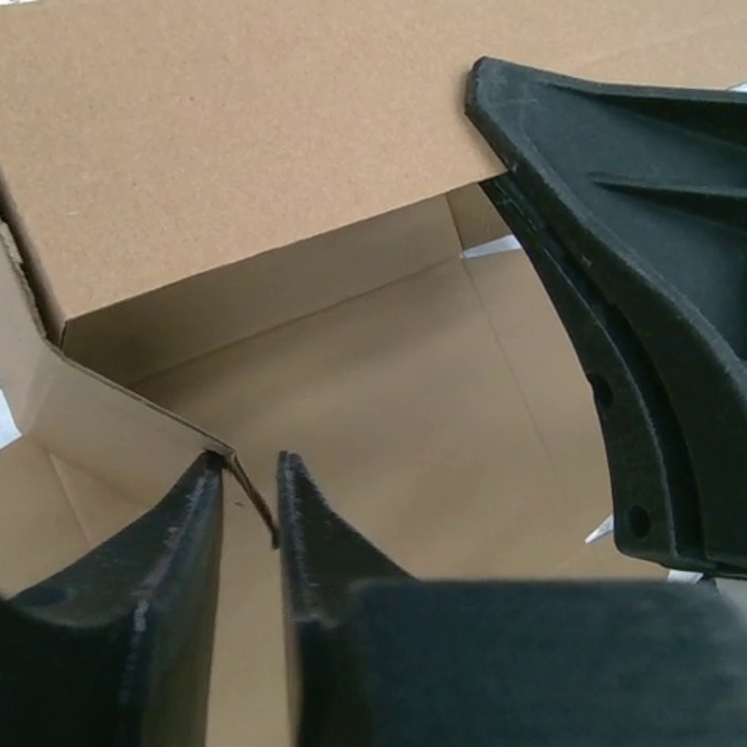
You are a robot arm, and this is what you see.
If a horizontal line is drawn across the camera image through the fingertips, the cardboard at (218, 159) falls above it.
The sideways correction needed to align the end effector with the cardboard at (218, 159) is 0.005 metres left.
